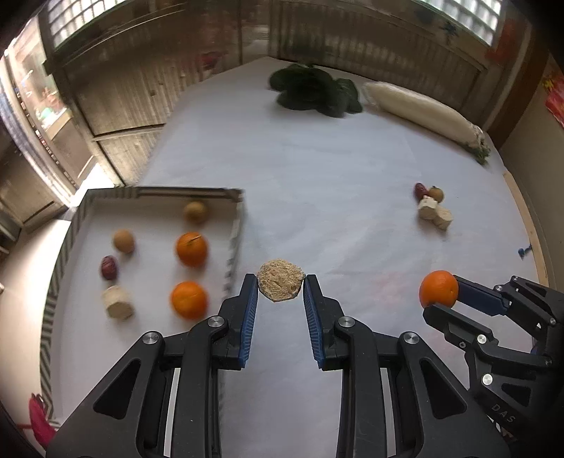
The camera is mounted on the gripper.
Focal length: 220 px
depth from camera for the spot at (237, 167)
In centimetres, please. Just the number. 26.4
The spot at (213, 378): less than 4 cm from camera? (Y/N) N
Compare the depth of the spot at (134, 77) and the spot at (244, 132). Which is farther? spot at (134, 77)
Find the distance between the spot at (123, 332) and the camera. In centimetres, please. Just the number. 15.9
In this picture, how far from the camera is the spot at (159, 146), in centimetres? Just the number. 29.8
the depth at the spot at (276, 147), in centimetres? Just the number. 28.4
